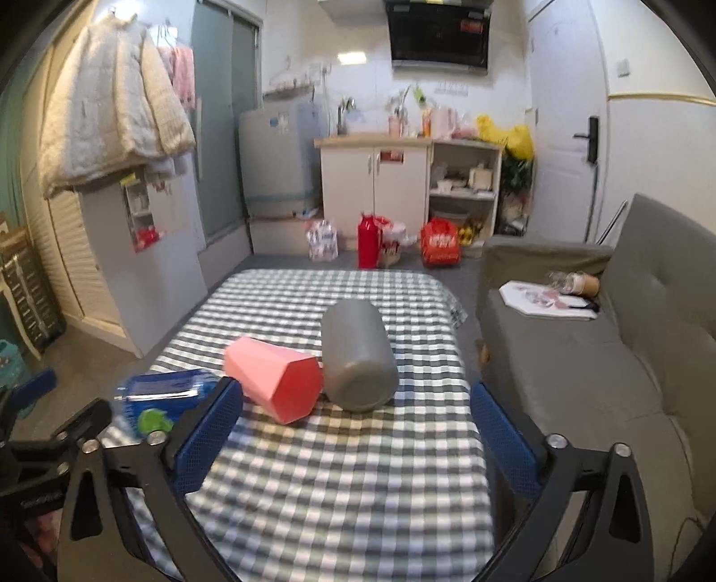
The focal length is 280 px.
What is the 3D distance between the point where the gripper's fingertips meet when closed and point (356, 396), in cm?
12.0

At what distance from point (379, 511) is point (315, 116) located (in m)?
2.152

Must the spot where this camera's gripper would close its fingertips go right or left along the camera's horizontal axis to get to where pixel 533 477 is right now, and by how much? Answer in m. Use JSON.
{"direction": "right", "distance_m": 0.048}

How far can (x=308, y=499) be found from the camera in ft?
0.584

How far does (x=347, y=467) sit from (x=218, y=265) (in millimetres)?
1734

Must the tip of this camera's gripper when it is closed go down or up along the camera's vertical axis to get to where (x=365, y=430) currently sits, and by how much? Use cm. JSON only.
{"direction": "down", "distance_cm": 8.3}

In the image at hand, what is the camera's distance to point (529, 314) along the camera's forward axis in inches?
27.93

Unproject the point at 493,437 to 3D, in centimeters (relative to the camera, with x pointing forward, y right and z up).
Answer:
(8.2, 4.9, -4.9)

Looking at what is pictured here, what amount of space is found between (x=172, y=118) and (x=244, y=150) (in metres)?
0.958

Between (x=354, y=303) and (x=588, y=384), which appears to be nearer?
(x=354, y=303)

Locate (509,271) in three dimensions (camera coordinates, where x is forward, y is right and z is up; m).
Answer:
(0.863, 0.532, 0.102)

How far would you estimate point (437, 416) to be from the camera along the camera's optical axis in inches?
9.55

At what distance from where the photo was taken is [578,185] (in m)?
1.011

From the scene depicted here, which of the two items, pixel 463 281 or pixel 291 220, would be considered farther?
pixel 291 220

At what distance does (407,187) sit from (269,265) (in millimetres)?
1073

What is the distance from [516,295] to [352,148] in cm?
136.7

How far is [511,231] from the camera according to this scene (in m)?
1.830

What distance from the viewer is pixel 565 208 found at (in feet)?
3.883

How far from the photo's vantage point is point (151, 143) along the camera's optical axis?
696 millimetres

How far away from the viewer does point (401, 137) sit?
59.16 inches

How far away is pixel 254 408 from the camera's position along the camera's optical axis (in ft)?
0.842

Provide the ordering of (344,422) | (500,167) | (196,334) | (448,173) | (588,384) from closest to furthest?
1. (344,422)
2. (196,334)
3. (588,384)
4. (500,167)
5. (448,173)

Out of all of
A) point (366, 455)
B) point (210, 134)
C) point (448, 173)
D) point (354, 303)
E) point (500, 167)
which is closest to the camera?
point (366, 455)

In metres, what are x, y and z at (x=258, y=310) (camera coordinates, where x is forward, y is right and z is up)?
(0.413, -0.155, -0.014)

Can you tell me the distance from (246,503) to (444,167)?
202.0cm

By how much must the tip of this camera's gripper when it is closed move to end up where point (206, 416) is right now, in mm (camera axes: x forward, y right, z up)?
(-54, -51, -2)

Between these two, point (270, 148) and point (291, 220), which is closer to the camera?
point (270, 148)
